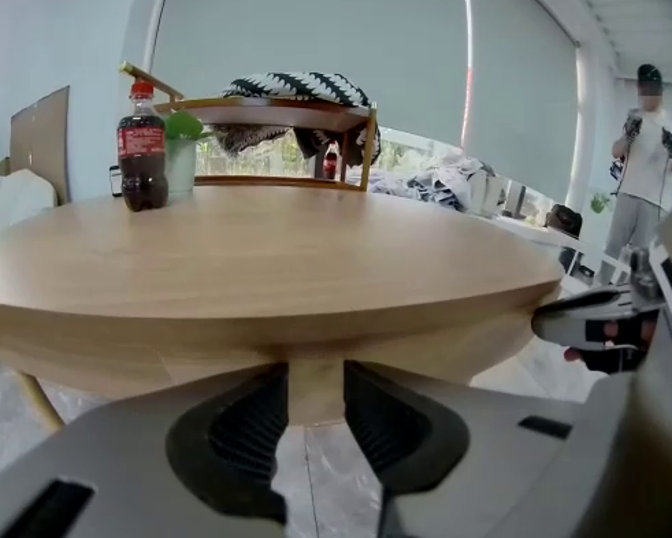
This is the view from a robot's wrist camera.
Now determine: the wooden chair at (290, 119) or point (423, 271), which is farther from the camera? wooden chair at (290, 119)
How far off is the small green plant at (182, 130) from the wooden chair at (290, 119) in centimeters? Leave out the unit. 41.4
If I'm looking through this camera, how far away is point (152, 145) in centimeters? Leave out the unit. 16.6
farther from camera: the black-and-white striped cloth at (296, 89) or the cola bottle at (144, 147)? black-and-white striped cloth
